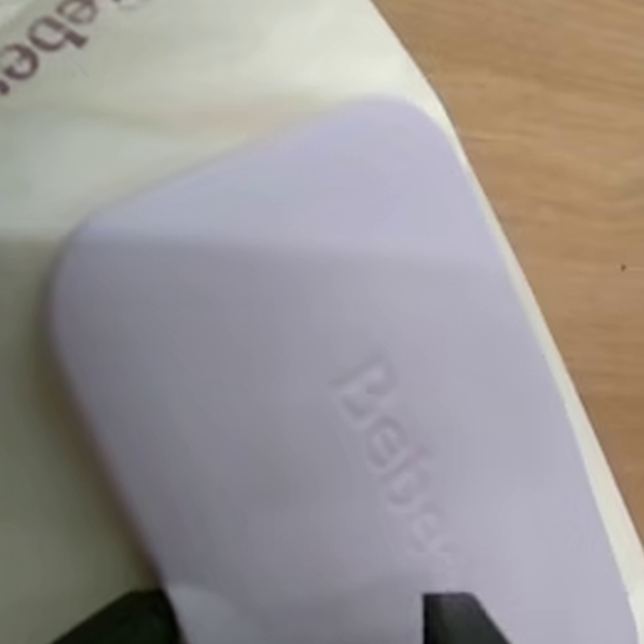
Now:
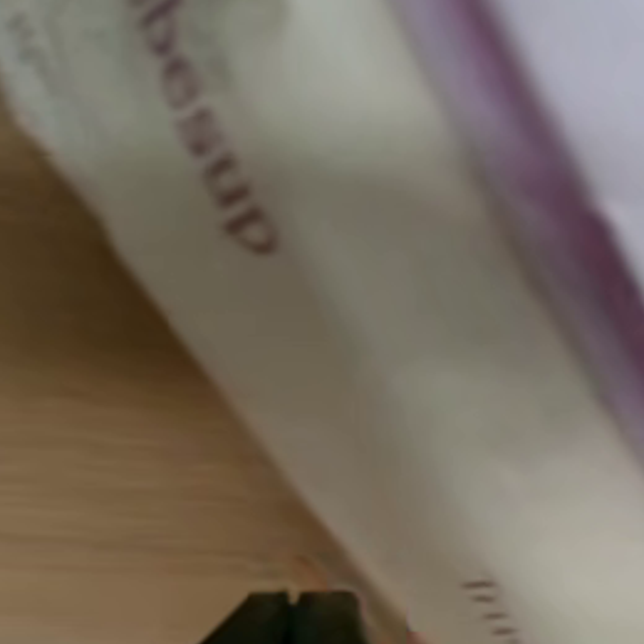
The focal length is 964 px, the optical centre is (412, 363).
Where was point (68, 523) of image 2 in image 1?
out of view
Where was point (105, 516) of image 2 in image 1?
out of view
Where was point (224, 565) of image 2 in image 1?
out of view
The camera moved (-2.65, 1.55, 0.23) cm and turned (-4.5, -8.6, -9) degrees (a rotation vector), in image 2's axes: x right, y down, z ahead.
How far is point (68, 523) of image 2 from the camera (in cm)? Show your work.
Same point in image 1: out of view, so can't triangulate
Estimated depth ≈ 17.5 cm
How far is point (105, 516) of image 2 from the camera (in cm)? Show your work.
Same point in image 1: out of view, so can't triangulate
Estimated depth ≈ 17.8 cm
